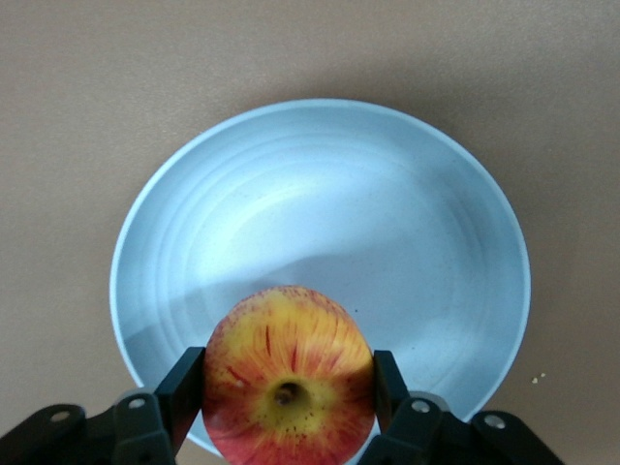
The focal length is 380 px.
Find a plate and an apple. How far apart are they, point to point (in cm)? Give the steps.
Plate: at (345, 199), depth ≈ 18.5 cm
Apple: at (287, 399), depth ≈ 13.2 cm
Difference in the image plane ≈ 8.0 cm
Depth difference = 18.5 - 13.2 = 5.3 cm
Distance = √(difference in the image plane² + depth difference²) = √(8.0² + 5.3²) = 9.6 cm
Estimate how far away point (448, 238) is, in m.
0.188
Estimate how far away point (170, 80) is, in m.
0.172
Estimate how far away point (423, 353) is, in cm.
20.9
